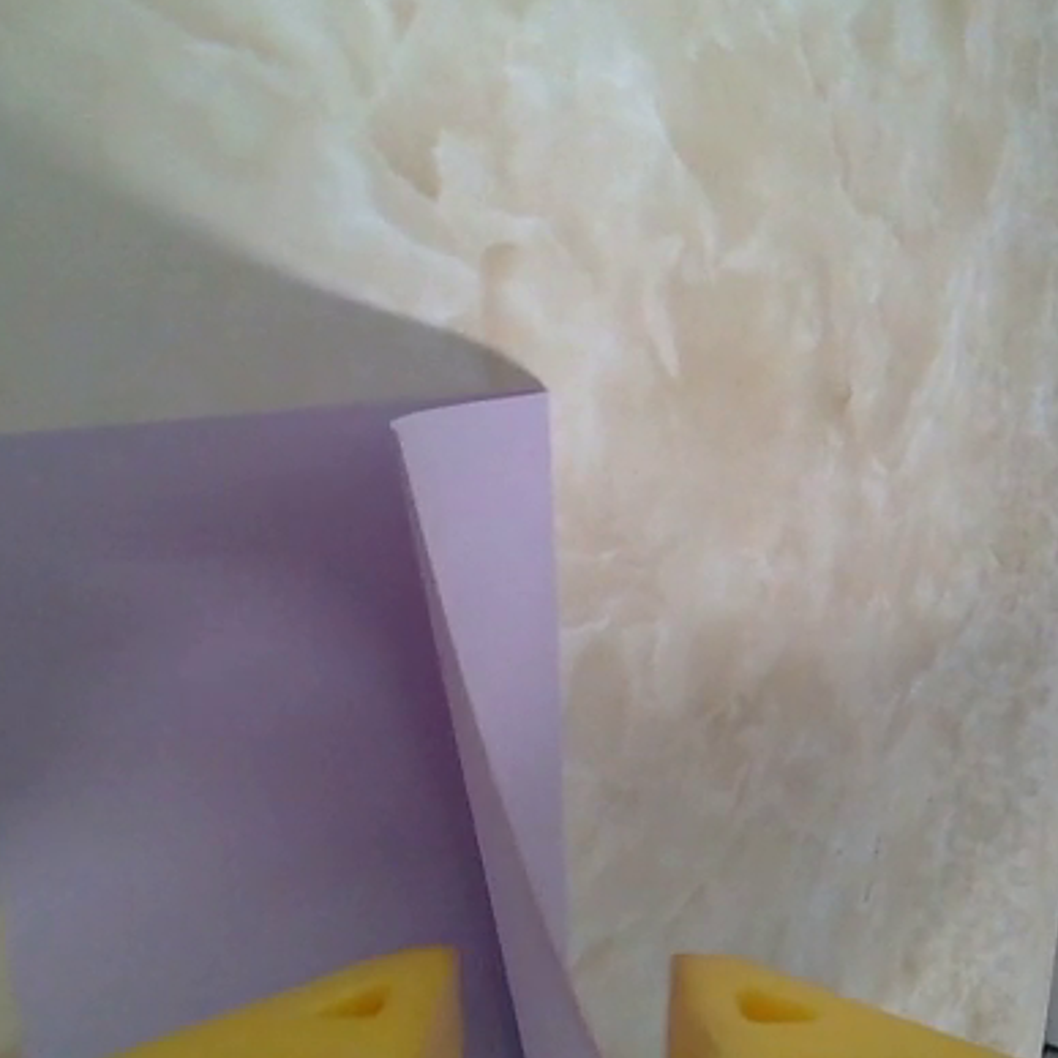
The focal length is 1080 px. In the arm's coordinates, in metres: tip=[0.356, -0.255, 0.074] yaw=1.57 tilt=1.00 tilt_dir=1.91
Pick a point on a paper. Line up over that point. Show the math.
Paper: pixel (260, 661)
Where the gripper would land: (155, 855)
Gap right in the image: about 0.016 m
Gap up in the image: about 0.021 m
Image right, in the arm's axes = (cos(yaw), sin(yaw)) = (cos(1.57), sin(1.57)) = (0.001, 1.000)
Image up, in the arm's axes = (-sin(yaw), cos(yaw)) = (-1.000, 0.001)
Move = gap right * image right + gap up * image up = 0.016 * (0.001, 1.000) + 0.021 * (-1.000, 0.001) = (-0.021, 0.016) m
Target = tip + move = (0.356, -0.255) + (-0.021, 0.016) = (0.335, -0.239) m
Distance to move = sqrt((-0.021)^2 + 0.016^2) = 0.026 m
Lined up already (within 0.02 m)? 0.026 >= 0.02, so no
